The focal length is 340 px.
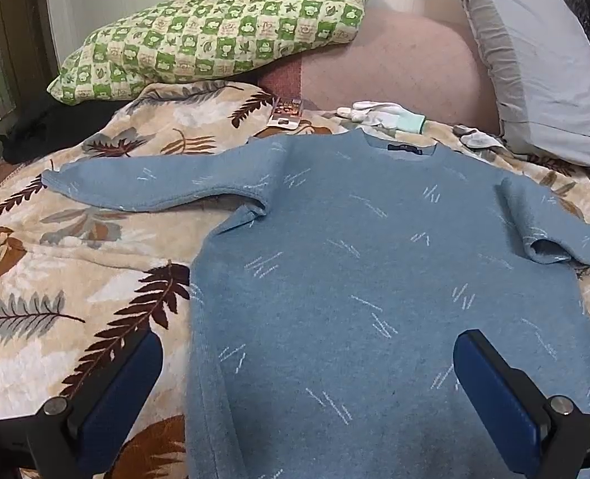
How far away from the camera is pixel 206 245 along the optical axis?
1.274 ft

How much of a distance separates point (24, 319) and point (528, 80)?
34.59 inches

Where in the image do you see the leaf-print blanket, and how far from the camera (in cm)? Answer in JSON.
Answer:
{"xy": [45, 297], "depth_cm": 32.0}

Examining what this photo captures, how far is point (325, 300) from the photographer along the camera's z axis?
1.106 feet

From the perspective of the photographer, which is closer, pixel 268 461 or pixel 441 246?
pixel 268 461

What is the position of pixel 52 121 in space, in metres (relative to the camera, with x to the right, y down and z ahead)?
(-0.496, -0.237, 0.539)

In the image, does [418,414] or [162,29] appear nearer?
[418,414]

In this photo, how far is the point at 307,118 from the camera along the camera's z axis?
25.66 inches

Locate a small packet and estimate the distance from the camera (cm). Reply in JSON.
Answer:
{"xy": [286, 112], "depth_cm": 63.2}

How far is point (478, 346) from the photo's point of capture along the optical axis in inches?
3.72

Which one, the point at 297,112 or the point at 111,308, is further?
the point at 297,112

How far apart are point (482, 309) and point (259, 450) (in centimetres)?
26.8

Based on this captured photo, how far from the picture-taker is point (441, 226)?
440 millimetres

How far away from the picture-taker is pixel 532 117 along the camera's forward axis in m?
0.496

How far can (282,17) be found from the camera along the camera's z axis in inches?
21.70

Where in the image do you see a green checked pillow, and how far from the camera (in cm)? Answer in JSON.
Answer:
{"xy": [218, 29], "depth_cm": 56.0}

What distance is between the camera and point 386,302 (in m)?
0.339

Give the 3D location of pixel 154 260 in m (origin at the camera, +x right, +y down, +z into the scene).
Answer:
(-0.157, 0.024, 0.359)

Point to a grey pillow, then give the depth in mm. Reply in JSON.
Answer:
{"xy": [536, 57], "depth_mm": 493}

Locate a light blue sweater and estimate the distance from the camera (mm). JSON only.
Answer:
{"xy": [363, 297], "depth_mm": 343}

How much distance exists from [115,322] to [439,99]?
0.702 metres

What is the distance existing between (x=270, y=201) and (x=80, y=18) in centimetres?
119.1
